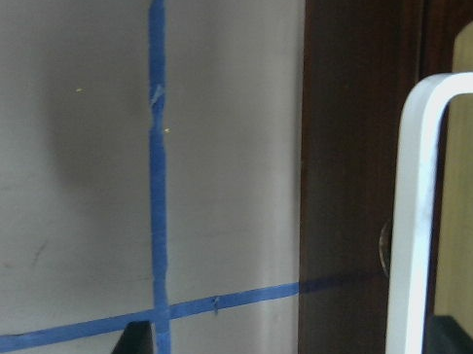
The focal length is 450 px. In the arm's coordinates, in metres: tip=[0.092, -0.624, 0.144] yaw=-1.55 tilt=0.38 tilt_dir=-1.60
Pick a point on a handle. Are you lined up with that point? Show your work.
Handle: at (431, 94)
Where the gripper would land: (188, 229)
Offset right in the image ≈ 0.051 m
Offset up in the image ≈ 0.081 m
Image right, in the arm's axes = (cos(yaw), sin(yaw)) = (cos(-1.55), sin(-1.55)) = (0.021, -1.000)
Image up, in the arm's axes = (-sin(yaw), cos(yaw)) = (1.000, 0.021)
Move = offset right × image right + offset up × image up = 0.051 × (0.021, -1.000) + 0.081 × (1.000, 0.021) = (0.082, -0.049) m
Goal = tip + move = (0.092, -0.624) + (0.082, -0.049) = (0.174, -0.673) m
Distance to move = √(0.082² + (-0.049)²) = 0.096 m
Lined up (within 0.02 m)? 0.096 ≥ 0.02, so no
